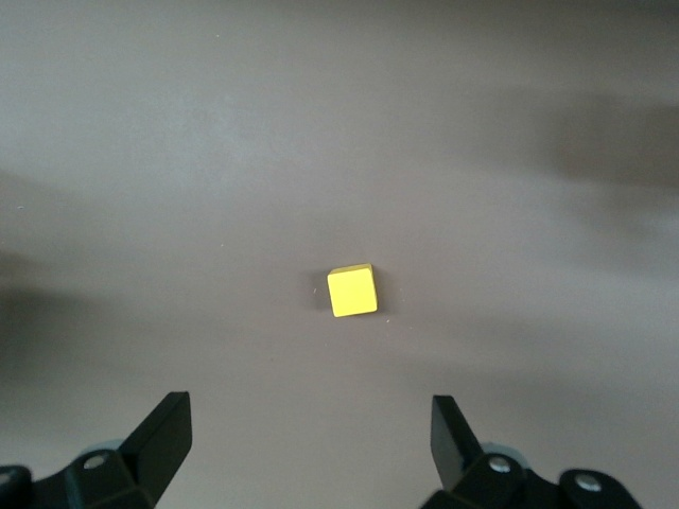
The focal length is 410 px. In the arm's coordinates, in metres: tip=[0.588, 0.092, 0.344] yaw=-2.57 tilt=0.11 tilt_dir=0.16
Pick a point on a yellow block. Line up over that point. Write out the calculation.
Yellow block: pixel (350, 283)
Going straight down, the gripper lands at: (356, 289)
Gap right in the image ≈ -0.007 m
Gap up in the image ≈ 0.006 m
Image right, in the arm's axes = (cos(yaw), sin(yaw)) = (cos(-2.57), sin(-2.57)) = (-0.841, -0.541)
Image up, in the arm's axes = (-sin(yaw), cos(yaw)) = (0.541, -0.841)
Move = gap right * image right + gap up * image up = -0.007 * (-0.841, -0.541) + 0.006 * (0.541, -0.841) = (0.009, -0.001) m
Goal = tip + move = (0.588, 0.092) + (0.009, -0.001) = (0.597, 0.091) m
Length of the move = sqrt(0.009^2 + (-0.001)^2) = 0.009 m
Already lined up (within 0.02 m)? 0.009 < 0.02, so yes
